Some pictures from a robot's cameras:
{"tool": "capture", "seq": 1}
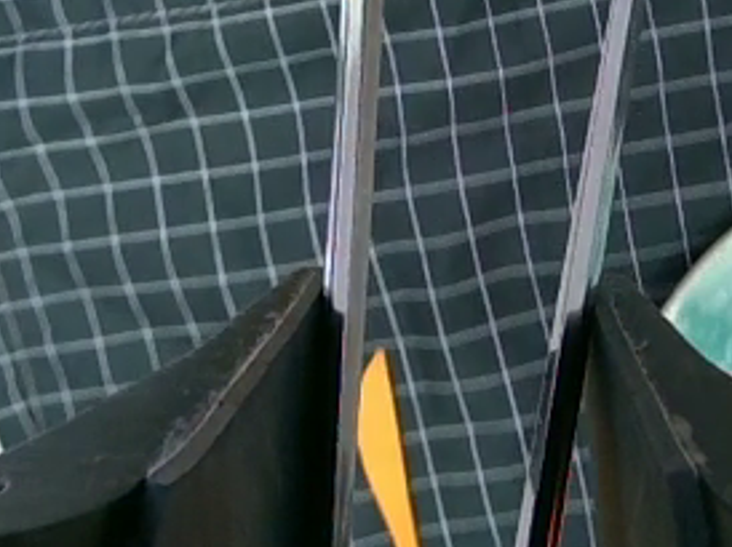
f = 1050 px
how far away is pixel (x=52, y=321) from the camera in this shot About 36.4 centimetres
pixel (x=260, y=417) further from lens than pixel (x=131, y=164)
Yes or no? No
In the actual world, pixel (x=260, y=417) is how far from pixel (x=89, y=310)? About 27.2 centimetres
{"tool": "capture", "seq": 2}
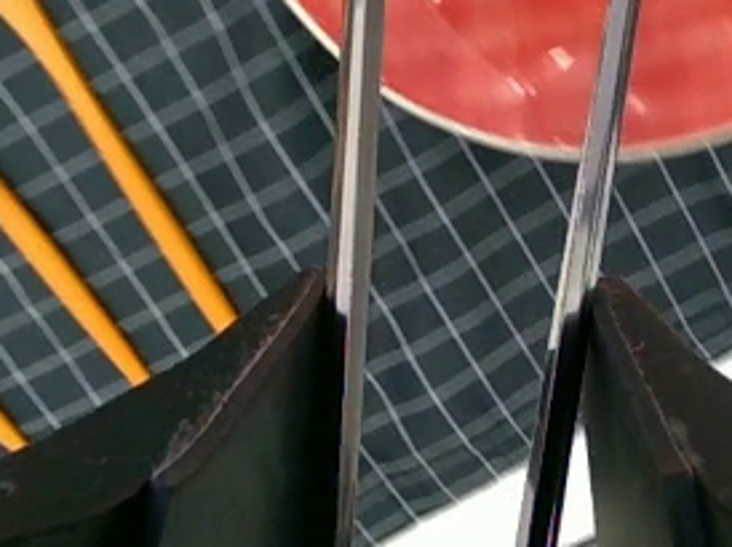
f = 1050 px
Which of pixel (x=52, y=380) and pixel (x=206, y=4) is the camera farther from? Pixel (x=52, y=380)
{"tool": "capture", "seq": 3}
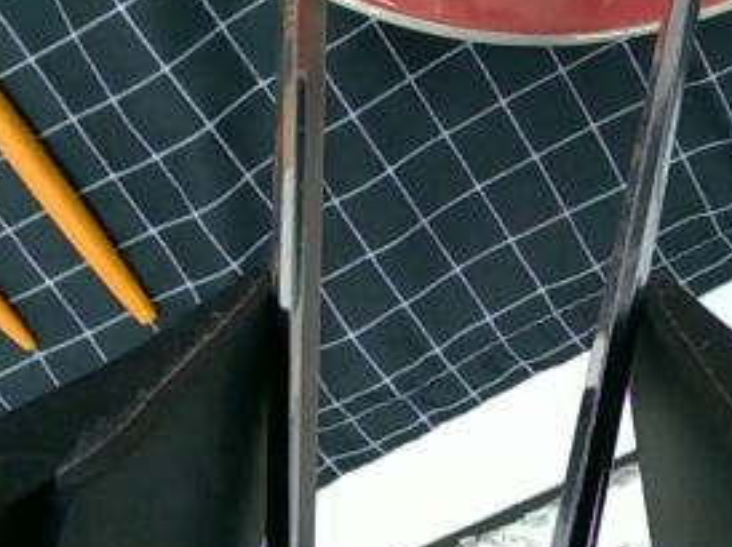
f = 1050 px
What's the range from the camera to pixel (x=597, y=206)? About 26.4 centimetres
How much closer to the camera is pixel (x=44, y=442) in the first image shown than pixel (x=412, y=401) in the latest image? 20.2 centimetres
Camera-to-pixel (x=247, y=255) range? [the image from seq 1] About 34.3 centimetres
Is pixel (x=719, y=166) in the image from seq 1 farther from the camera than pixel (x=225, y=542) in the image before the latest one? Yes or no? Yes
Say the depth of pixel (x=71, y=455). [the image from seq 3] About 8.8 centimetres
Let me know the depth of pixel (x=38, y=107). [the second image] About 31.7 centimetres
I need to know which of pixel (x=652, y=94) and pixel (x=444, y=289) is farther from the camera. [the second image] Pixel (x=444, y=289)
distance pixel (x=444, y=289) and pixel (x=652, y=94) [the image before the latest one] About 9.0 centimetres
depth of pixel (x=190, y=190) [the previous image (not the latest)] About 32.4 centimetres
